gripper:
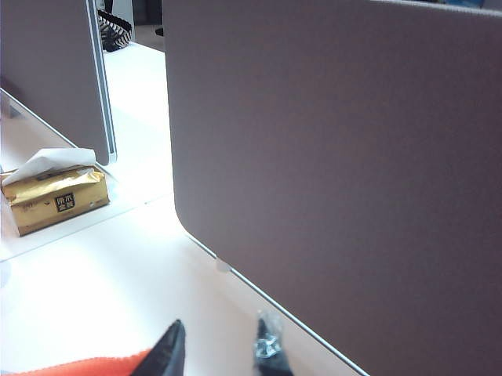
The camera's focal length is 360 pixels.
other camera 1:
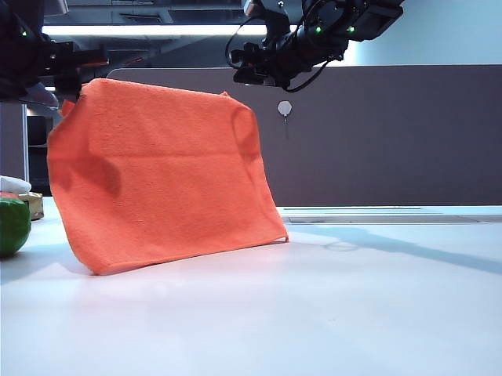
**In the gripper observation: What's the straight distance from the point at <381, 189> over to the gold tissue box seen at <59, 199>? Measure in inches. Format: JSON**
{"value_in": 18.3}

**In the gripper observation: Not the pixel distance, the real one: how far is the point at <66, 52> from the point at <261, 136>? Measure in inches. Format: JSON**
{"value_in": 18.0}

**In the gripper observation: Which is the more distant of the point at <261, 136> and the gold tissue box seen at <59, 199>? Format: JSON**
{"value": "gold tissue box seen at <59, 199>"}

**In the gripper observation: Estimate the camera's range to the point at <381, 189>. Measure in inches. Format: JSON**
{"value_in": 10.6}

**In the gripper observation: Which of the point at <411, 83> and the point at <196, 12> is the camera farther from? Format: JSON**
{"value": "point at <196, 12>"}

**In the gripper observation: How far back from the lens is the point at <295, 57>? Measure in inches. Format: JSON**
{"value_in": 11.1}

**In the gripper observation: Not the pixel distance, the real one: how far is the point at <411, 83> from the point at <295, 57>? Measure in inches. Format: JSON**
{"value_in": 3.7}

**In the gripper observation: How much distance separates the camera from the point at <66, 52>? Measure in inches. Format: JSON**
{"value_in": 23.9}

